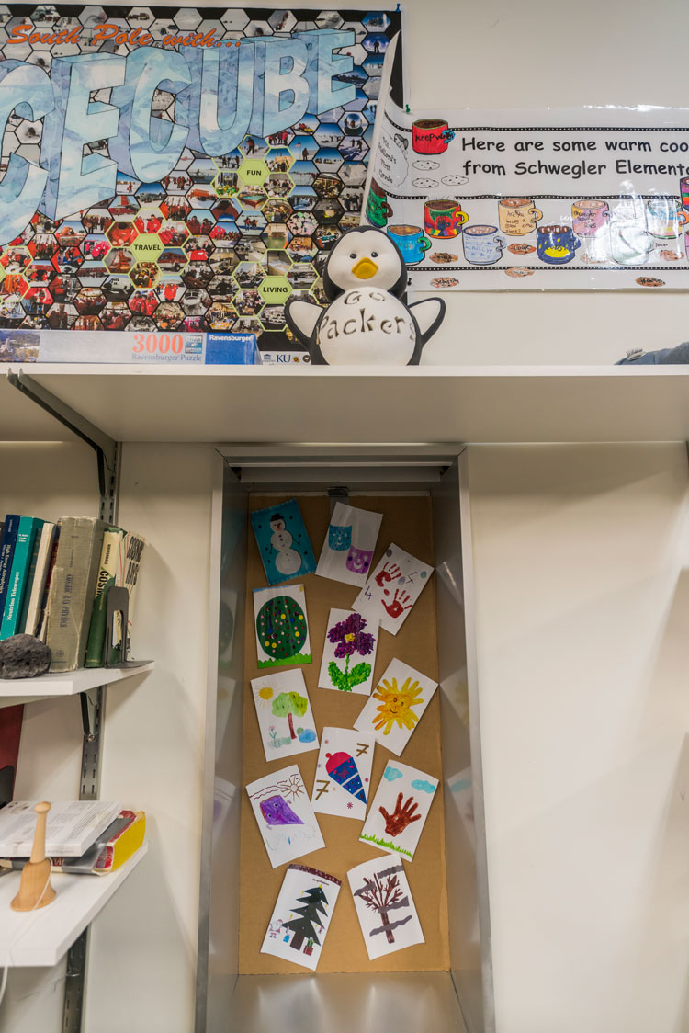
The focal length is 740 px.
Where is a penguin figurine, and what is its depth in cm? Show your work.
Position in the image: (364, 307)
Edge pixels: (347, 365), (387, 234)
Size in the image = √((387 - 347)² + (365 - 234)²) = 137 px
Real size ≈ 19.1 cm
Depth = focal length · real size / size in the image = 740 · 19.1 / 137 = 103.2 cm
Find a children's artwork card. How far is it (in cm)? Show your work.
Position in the image: (301, 916)
Edge pixels: (288, 960), (315, 868)
Size in the image = √((315 - 288)² + (960 - 868)²) = 96 px
Real size ≈ 16.1 cm
Depth = focal length · real size / size in the image = 740 · 16.1 / 96 = 124.1 cm
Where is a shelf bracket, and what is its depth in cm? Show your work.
Position in the image: (81, 431)
Edge pixels: (21, 371), (113, 517)
Size in the image = √((113 - 21)² + (517 - 371)²) = 173 px
Real size ≈ 26.6 cm
Depth = focal length · real size / size in the image = 740 · 26.6 / 173 = 113.8 cm
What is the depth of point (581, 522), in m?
1.255
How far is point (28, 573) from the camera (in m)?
0.980
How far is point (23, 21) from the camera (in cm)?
135.9
